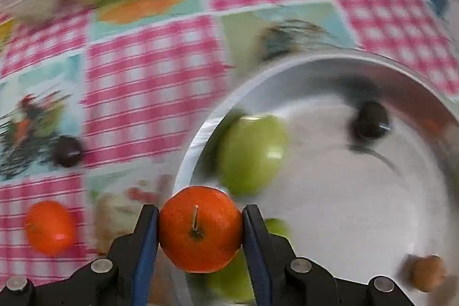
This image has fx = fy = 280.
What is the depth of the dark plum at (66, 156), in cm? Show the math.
True size ≈ 2.5 cm
Edge pixels: (64, 168), (71, 135)
Size in the image = √((71 - 64)² + (168 - 135)²) = 34 px
Depth = focal length · true size / size in the image = 280 · 2.5 / 34 = 20.6 cm
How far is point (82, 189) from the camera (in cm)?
20.6
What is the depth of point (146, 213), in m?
0.112
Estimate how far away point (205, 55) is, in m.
0.230
